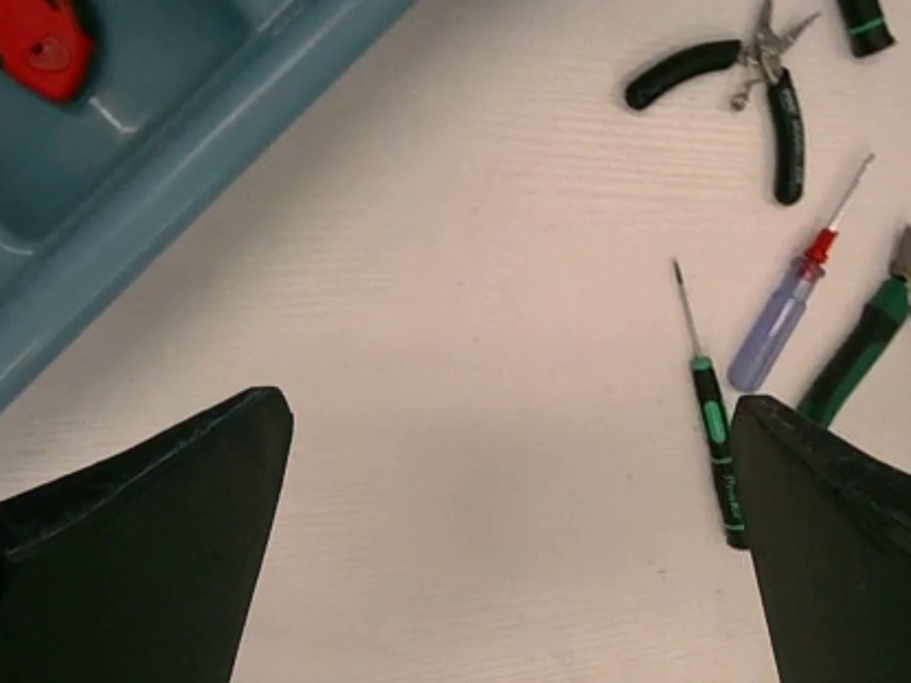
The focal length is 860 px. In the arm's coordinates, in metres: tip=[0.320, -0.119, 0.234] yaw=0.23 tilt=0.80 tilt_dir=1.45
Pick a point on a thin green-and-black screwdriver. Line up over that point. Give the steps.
Thin green-and-black screwdriver: at (705, 376)
Going straight down, the gripper lands at: (357, 280)
Gap right in the image: about 0.157 m
Gap up in the image: about -0.049 m
Image right, in the arm's axes = (cos(yaw), sin(yaw)) = (cos(0.23), sin(0.23)) = (0.974, 0.228)
Image up, in the arm's axes = (-sin(yaw), cos(yaw)) = (-0.228, 0.974)
Move = gap right * image right + gap up * image up = 0.157 * (0.974, 0.228) + (-0.049) * (-0.228, 0.974) = (0.164, -0.012) m
Goal = tip + move = (0.320, -0.119) + (0.164, -0.012) = (0.484, -0.131) m
Distance to move = sqrt(0.164^2 + (-0.012)^2) = 0.164 m
Lined up already (within 0.02 m)? 0.164 >= 0.02, so no
